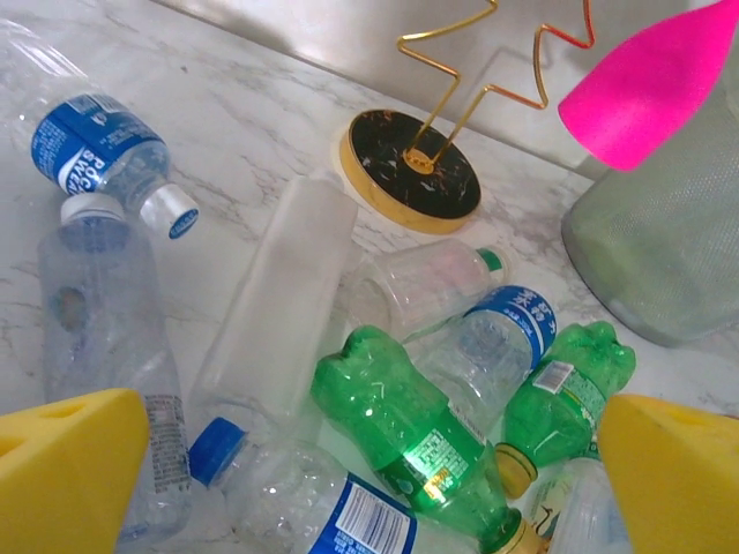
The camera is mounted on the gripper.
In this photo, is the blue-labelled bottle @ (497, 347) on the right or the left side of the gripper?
right
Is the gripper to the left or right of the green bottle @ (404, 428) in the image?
left
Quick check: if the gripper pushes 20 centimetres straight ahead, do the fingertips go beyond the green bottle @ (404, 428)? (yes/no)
yes
